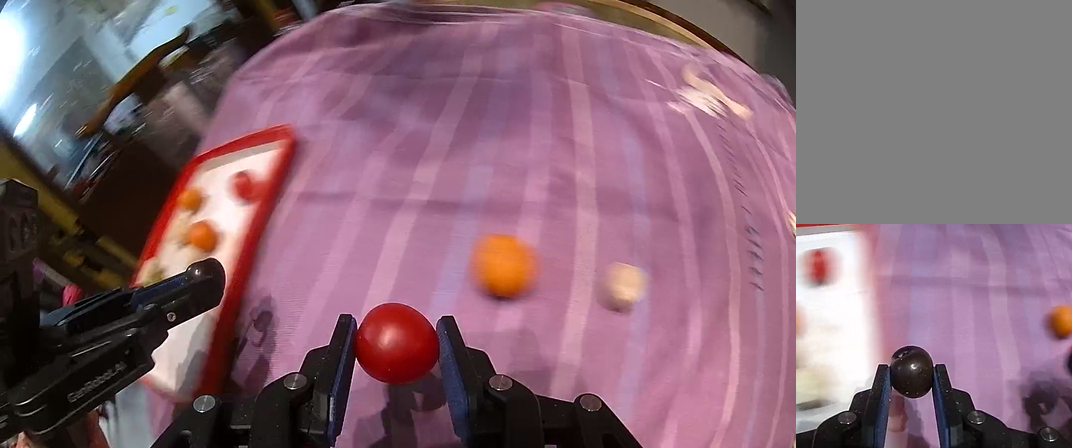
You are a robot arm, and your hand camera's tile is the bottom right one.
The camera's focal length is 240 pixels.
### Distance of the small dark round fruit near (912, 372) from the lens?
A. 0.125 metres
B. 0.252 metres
A.

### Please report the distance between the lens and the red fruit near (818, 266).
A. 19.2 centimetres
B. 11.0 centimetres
A.

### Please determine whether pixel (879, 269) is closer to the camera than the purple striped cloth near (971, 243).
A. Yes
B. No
A.

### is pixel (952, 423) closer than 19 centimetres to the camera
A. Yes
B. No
A.

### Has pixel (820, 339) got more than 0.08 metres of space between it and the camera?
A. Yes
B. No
A.

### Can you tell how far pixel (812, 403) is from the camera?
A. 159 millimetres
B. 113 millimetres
A.

